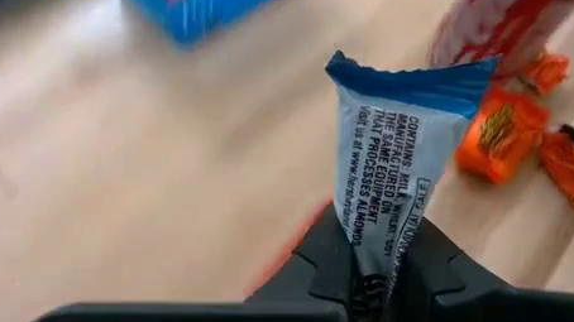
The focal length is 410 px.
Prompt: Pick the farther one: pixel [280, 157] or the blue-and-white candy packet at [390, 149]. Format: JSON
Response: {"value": "pixel [280, 157]"}

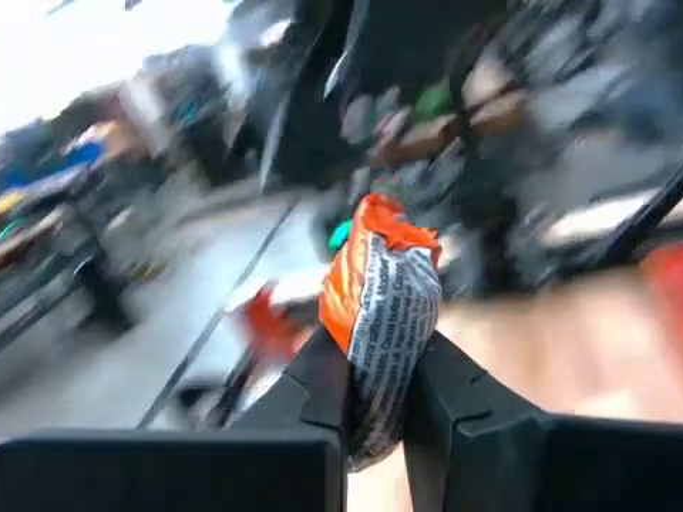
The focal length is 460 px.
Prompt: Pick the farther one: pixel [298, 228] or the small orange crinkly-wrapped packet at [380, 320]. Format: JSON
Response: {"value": "pixel [298, 228]"}

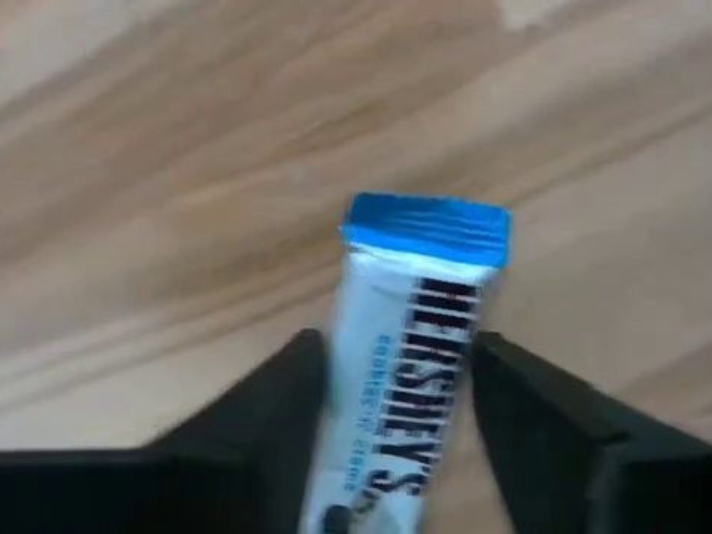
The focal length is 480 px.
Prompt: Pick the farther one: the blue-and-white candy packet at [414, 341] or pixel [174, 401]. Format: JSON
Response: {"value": "pixel [174, 401]"}

